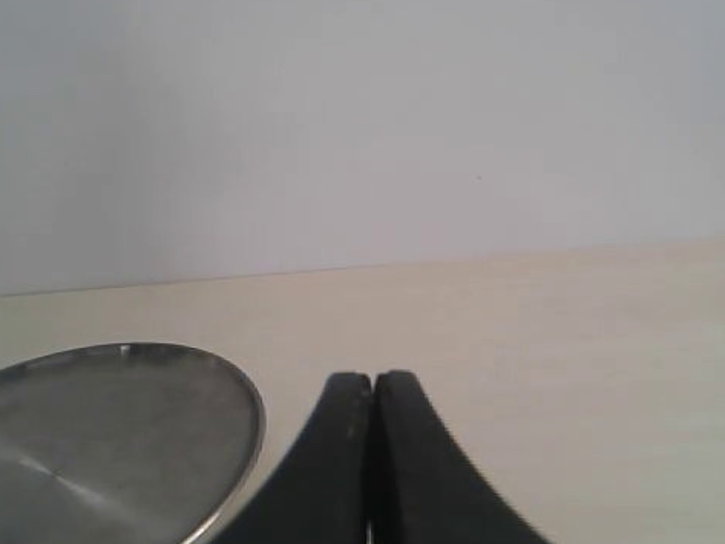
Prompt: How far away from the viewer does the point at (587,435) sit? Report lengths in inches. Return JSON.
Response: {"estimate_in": 18.2}

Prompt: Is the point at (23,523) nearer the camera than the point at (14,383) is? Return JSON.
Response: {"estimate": true}

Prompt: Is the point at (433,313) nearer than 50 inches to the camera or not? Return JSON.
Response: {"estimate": true}

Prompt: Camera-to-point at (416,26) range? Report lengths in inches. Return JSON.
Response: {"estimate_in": 23.3}

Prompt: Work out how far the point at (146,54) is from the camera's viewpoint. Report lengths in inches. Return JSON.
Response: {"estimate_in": 23.9}

